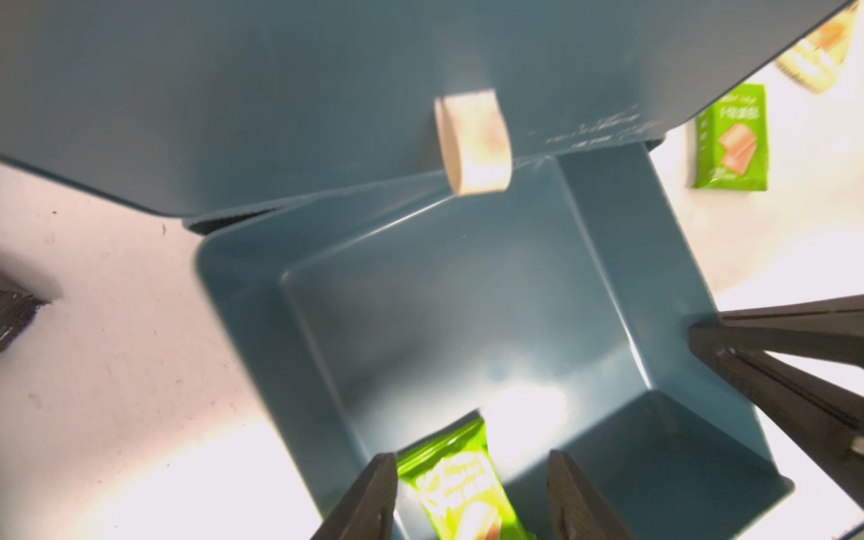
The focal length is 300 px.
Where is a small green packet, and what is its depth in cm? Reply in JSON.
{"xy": [730, 124], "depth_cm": 21.1}
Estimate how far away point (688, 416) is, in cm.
18.3
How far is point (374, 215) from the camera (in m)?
0.177
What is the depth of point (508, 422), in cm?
18.6
